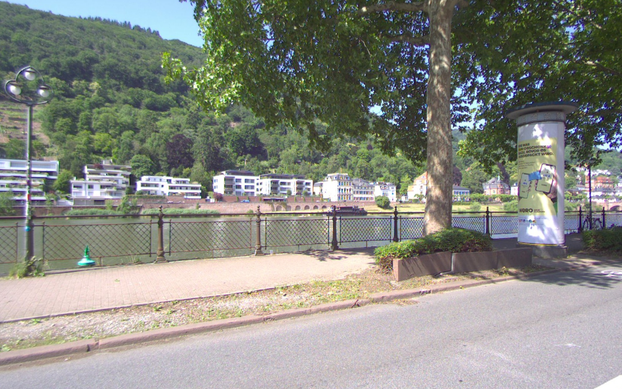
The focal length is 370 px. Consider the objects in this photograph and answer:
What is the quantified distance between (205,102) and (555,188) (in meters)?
9.92

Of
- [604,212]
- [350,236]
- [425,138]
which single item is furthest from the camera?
[604,212]

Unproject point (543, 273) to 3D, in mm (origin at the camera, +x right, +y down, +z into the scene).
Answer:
(5302, 1716, 8441)

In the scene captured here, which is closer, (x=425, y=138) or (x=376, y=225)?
(x=425, y=138)

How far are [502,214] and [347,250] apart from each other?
343 inches

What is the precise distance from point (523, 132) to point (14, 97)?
12674 millimetres

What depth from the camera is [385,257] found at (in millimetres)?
7355

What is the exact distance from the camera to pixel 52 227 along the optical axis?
25.5 feet

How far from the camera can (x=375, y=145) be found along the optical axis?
1774cm

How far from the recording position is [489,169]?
23388 millimetres

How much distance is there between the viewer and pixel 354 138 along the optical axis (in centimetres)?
1773

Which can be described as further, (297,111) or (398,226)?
(398,226)

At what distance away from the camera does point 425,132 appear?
9021mm

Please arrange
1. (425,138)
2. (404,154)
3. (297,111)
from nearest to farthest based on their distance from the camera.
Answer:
(425,138) → (297,111) → (404,154)

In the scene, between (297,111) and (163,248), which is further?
(297,111)

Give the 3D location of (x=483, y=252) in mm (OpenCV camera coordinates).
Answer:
(3935, 1277, 8434)

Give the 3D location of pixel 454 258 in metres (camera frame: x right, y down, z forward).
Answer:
(3.06, 1.30, 7.91)

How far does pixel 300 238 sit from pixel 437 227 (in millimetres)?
3899

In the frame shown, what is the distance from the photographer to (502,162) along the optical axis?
19.6 m

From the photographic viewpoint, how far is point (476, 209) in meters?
14.9

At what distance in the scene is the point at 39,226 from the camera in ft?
25.1

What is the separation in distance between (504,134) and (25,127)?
63.1 ft

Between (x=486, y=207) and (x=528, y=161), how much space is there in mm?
4518
